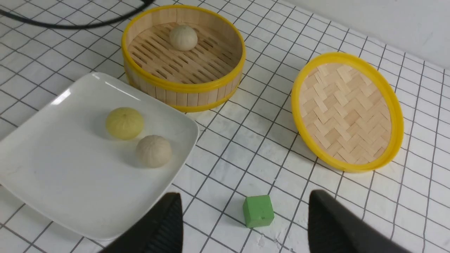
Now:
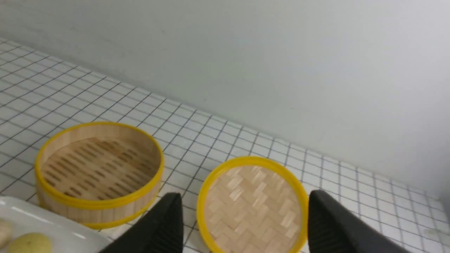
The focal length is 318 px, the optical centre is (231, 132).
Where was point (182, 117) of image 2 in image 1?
[263, 6]
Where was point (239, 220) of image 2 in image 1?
[322, 119]
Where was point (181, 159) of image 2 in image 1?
[262, 53]
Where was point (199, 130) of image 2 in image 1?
[281, 22]
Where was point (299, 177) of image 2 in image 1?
[393, 84]
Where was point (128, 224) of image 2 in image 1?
[210, 111]
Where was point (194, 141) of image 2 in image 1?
[275, 34]
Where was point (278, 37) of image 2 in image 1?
out of view
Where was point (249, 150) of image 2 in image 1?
[337, 48]
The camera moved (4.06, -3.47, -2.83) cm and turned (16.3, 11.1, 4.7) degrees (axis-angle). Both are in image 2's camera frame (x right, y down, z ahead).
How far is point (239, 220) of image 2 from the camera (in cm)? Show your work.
Same point in image 1: (322, 119)
Lens distortion: small
With the camera's turn undone = (322, 119) rotated by (-16.3, -11.1, -4.7) degrees = (262, 205)
Disparity in x = 262 - 239 = 23 px
Pixels from centre = 262 - 231 = 31 px
Depth = (focal length * move right - pixels from centre * move ahead) / disparity = (318 * 4.06 - 31 * (-2.83)) / 23 = (1291.08 - (-87.73)) / 23 = 1378.81 / 23 = 59.9 cm
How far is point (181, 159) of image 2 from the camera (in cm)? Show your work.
Same point in image 1: (262, 53)
Lens distortion: small
With the camera's turn undone = (262, 53) rotated by (-16.3, -11.1, -4.7) degrees = (197, 145)
Disparity in x = 197 - 181 = 16 px
Pixels from centre = 197 - 231 = -34 px
Depth = (focal length * move right - pixels from centre * move ahead) / disparity = (318 * 4.06 - (-34) * (-2.83)) / 16 = (1291.08 - 96.22) / 16 = 1194.86 / 16 = 74.7 cm
